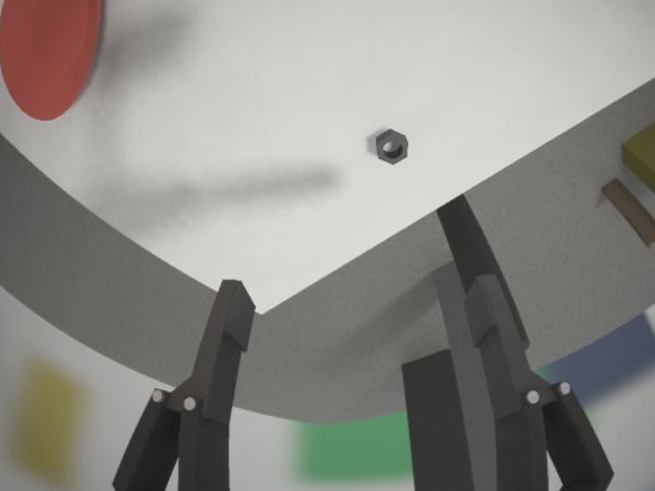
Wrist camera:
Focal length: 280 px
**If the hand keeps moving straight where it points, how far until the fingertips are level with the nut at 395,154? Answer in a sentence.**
Only counting the approach direction, the nut at 395,154 is forward of the fingertip plane by 98 millimetres.

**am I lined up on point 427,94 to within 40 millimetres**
No

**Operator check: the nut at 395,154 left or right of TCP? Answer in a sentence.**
The nut at 395,154 lies to the gripper's right.

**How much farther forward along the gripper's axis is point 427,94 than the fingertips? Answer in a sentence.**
Along where the gripper points, the separation between its tips and point 427,94 is 104 millimetres.

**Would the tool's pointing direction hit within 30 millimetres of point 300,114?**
No

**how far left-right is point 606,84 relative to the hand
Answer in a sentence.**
The arm's lateral step to align the jaws with point 606,84 is 190 millimetres right.

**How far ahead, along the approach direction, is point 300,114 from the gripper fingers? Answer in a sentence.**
Measured along the approach axis, the fingertips are short of point 300,114 by 102 millimetres.

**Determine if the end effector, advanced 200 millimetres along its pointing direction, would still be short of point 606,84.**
No

